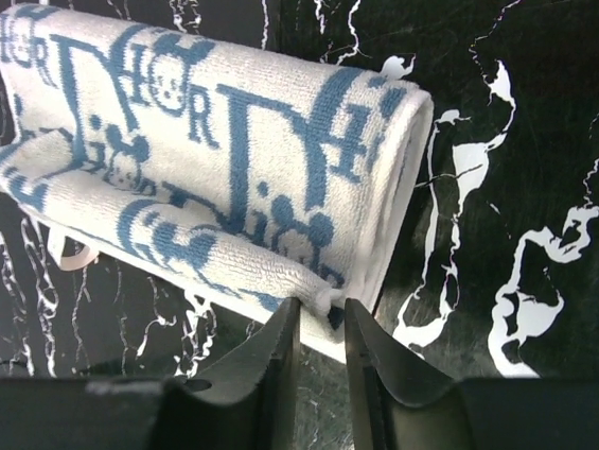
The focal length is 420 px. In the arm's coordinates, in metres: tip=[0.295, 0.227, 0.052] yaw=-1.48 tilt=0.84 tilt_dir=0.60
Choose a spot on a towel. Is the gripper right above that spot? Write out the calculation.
Towel: pixel (245, 173)
Spot straight below the gripper: (321, 309)
Error right in the image: about -0.046 m
Error up in the image: about 0.048 m
Image right, in the arm's axes = (cos(yaw), sin(yaw)) = (cos(-1.48), sin(-1.48)) = (0.091, -0.996)
Image up, in the arm's axes = (-sin(yaw), cos(yaw)) = (0.996, 0.091)
Move = error right * image right + error up * image up = -0.046 * (0.091, -0.996) + 0.048 * (0.996, 0.091) = (0.044, 0.050) m
Goal = tip + move = (0.295, 0.227) + (0.044, 0.050) = (0.339, 0.277) m
Distance to move = sqrt(0.044^2 + 0.050^2) = 0.067 m
Lined up (within 0.02 m)? 0.067 >= 0.02, so no
